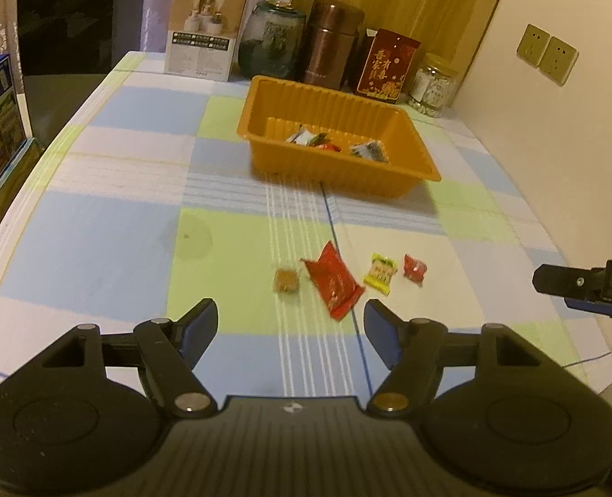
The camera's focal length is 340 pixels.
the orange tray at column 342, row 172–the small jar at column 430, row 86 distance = 45.6 cm
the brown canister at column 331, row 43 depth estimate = 59.1 cm
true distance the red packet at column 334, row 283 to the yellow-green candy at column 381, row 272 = 7.0 cm
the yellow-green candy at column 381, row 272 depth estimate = 36.2 cm
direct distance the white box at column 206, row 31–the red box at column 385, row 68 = 38.5 cm
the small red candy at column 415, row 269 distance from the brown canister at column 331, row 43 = 49.3 cm
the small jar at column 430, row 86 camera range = 69.1 cm
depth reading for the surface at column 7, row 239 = 25.4 cm
